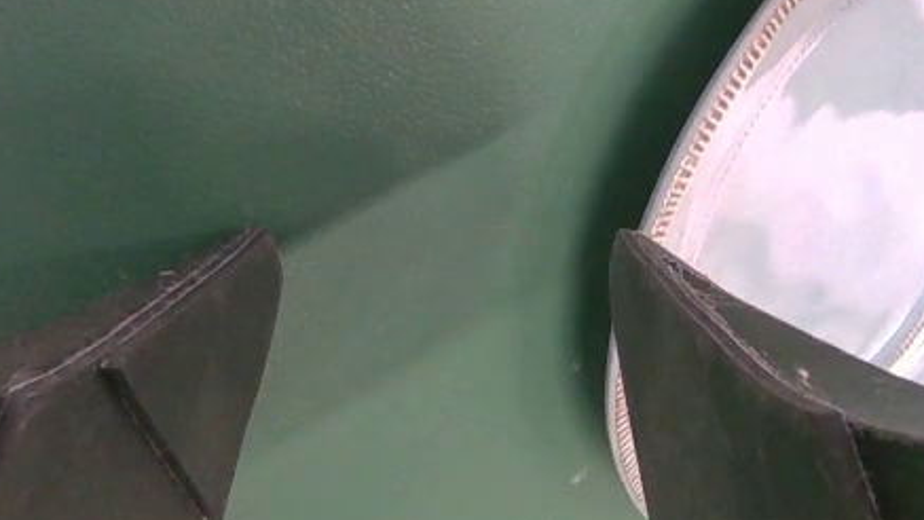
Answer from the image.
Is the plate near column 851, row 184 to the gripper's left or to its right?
right

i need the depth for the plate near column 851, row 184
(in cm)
24.8 cm

